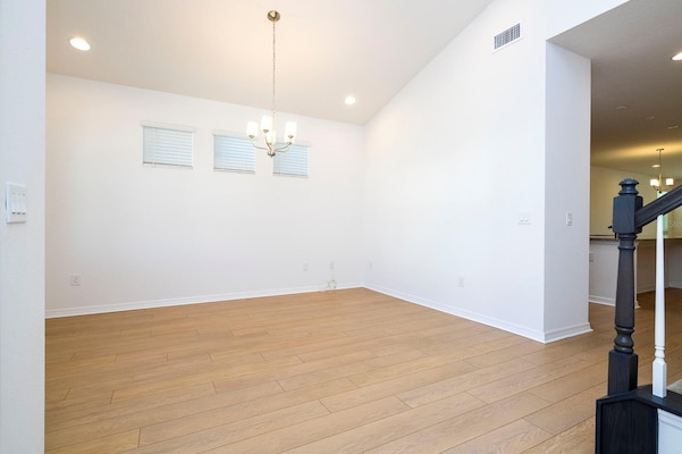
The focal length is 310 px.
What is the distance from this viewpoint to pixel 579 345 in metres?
2.81

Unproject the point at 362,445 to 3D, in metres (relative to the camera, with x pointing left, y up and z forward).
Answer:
(-0.11, -1.08, 1.54)

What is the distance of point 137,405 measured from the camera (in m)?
1.91

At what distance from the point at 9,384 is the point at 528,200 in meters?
3.61

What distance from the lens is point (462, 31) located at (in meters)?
3.69

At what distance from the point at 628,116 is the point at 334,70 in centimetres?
450

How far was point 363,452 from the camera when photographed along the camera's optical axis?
149 cm

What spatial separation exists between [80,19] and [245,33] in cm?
154

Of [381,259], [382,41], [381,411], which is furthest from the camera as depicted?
[381,259]

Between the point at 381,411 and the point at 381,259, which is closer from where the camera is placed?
the point at 381,411

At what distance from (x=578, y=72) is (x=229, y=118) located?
4327mm

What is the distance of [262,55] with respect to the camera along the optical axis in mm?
3789

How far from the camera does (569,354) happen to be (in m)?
2.61

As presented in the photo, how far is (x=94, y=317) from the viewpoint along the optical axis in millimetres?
3737

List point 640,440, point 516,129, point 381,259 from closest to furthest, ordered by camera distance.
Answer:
1. point 640,440
2. point 516,129
3. point 381,259

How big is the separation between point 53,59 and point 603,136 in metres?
8.30

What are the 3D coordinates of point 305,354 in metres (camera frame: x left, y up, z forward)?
(0.30, -1.09, 2.66)

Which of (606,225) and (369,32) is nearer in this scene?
(369,32)

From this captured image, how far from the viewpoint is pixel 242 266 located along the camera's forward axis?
4.70 metres

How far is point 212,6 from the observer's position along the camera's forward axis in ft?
10.1

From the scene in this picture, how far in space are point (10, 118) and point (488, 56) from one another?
155 inches

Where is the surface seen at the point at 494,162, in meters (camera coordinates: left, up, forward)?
(-1.68, 0.70, 3.37)
